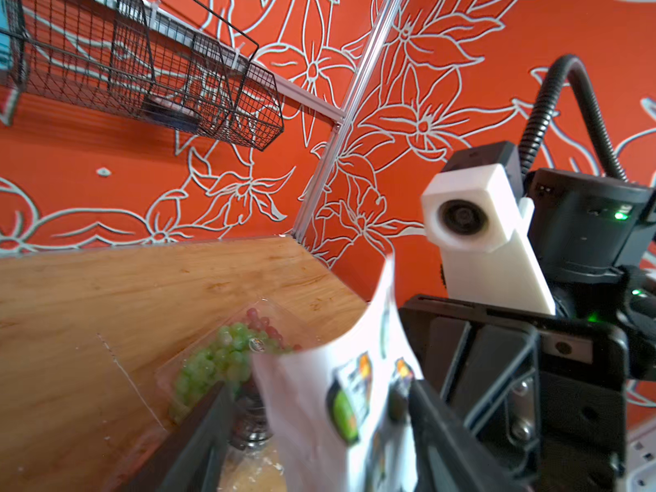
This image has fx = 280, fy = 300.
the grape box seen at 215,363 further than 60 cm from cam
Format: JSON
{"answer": false}
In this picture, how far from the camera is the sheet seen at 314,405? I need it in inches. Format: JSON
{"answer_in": 3}
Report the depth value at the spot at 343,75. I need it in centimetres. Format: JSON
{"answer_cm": 77}
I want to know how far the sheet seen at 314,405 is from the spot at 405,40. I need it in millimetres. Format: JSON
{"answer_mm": 903}
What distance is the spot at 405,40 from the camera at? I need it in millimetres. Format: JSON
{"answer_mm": 746}
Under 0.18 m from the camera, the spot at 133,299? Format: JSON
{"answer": false}
